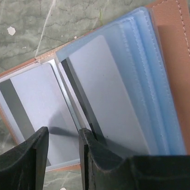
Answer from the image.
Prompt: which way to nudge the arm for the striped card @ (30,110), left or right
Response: left

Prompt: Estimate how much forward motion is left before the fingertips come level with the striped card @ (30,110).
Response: roughly 1.8 centimeters

